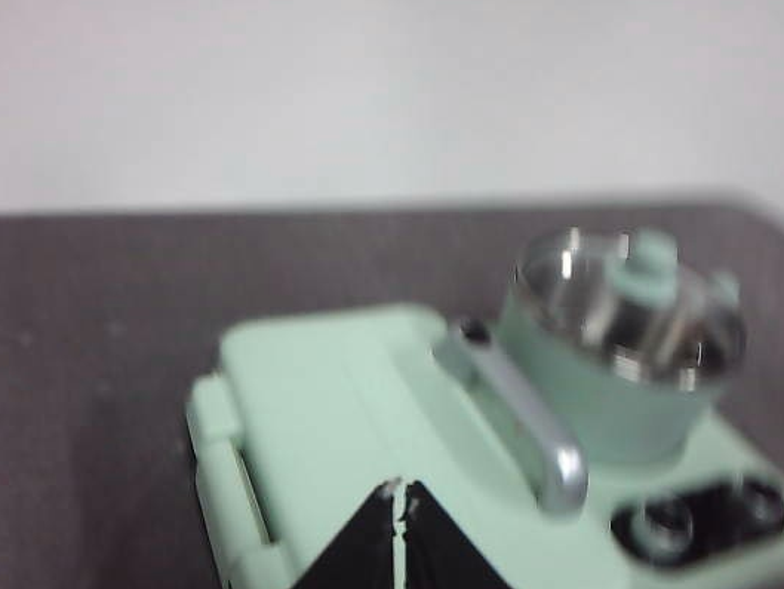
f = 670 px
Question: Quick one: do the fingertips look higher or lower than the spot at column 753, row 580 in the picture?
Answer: higher

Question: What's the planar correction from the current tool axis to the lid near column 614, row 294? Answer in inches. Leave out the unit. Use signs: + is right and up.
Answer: (+5.5, -2.1)

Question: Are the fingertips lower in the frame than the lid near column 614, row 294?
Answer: yes

